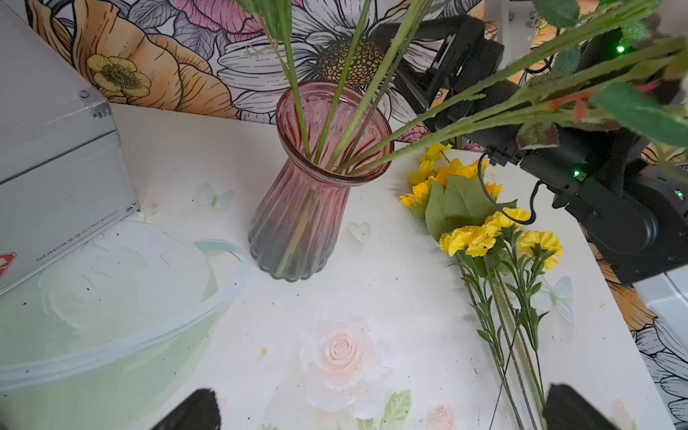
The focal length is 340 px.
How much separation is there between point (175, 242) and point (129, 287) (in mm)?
61

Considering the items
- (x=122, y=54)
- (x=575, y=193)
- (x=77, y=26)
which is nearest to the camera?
(x=575, y=193)

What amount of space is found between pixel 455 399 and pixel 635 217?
31.4 cm

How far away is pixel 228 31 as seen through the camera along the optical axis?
41.4cm

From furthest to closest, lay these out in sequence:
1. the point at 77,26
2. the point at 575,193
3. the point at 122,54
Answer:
the point at 122,54, the point at 77,26, the point at 575,193

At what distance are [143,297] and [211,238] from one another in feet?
0.288

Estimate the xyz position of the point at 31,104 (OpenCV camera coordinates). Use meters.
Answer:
(-0.219, -0.074, 0.272)

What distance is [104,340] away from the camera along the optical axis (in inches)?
13.91

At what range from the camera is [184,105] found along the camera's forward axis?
19.62 inches

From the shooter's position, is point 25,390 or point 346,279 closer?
point 25,390

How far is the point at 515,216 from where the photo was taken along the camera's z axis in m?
0.461

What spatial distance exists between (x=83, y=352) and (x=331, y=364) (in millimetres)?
235

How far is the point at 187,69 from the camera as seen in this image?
0.451 metres

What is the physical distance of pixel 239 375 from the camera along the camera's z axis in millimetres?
370

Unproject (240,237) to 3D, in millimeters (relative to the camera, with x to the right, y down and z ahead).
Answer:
(-125, 26, 441)

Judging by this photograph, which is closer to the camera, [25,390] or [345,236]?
[25,390]

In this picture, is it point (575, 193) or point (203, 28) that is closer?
point (575, 193)

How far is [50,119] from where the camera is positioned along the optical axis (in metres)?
0.271

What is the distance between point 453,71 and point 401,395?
345mm

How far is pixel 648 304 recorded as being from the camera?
0.222m

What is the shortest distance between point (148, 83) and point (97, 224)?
0.183m

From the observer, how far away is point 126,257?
394mm

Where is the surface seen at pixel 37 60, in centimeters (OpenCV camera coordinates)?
(-22.8, -10.9, 28.8)
